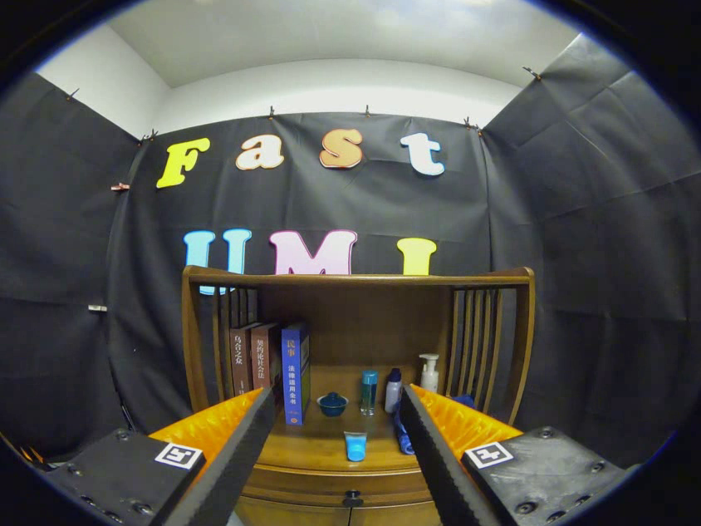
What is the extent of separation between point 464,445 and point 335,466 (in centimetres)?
43.1

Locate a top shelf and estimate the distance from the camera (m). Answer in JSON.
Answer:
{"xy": [357, 278], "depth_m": 0.377}

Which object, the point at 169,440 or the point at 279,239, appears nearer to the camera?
the point at 169,440

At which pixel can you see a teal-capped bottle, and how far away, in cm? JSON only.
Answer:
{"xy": [369, 391], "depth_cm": 57.6}

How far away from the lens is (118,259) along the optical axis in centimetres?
97.6

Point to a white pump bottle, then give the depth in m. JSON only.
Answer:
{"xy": [429, 373], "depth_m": 0.583}

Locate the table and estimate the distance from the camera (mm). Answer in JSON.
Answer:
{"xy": [316, 449], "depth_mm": 402}

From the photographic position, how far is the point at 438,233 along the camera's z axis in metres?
1.148

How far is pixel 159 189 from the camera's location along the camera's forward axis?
1110 mm

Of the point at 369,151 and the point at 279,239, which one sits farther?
the point at 369,151

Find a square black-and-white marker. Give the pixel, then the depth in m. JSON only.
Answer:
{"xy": [178, 455], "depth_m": 0.051}

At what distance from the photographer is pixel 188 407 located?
927mm

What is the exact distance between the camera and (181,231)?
107.1cm

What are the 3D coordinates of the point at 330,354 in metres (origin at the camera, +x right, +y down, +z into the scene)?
(-0.050, 0.277, 0.683)

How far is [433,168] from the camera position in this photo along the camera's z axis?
1.255 meters

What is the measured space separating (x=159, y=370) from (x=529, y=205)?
1888 mm

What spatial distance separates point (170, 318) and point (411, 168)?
54.07 inches

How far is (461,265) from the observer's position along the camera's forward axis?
1.116 metres

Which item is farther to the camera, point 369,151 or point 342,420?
point 369,151

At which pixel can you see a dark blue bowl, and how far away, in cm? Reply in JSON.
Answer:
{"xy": [332, 404], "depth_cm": 55.8}

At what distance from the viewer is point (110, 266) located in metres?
0.940

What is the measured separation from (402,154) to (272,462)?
1444mm

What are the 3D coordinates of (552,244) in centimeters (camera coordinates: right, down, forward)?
(77.4, -9.7, 83.0)
